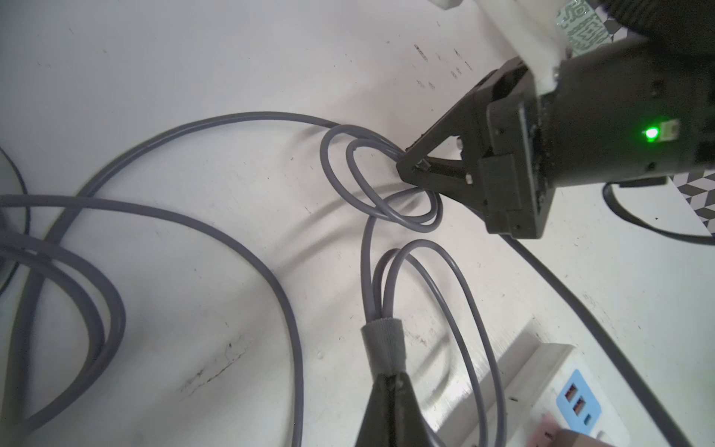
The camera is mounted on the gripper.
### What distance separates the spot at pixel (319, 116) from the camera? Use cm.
21.0 centimetres

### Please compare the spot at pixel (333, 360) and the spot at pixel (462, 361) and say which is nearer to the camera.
the spot at pixel (333, 360)

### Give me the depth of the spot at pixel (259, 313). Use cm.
15.2 centimetres

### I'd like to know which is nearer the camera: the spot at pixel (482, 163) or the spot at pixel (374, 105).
the spot at pixel (482, 163)

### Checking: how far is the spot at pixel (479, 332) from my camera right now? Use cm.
20.0 centimetres

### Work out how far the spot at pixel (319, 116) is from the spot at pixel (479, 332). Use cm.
21.1 centimetres

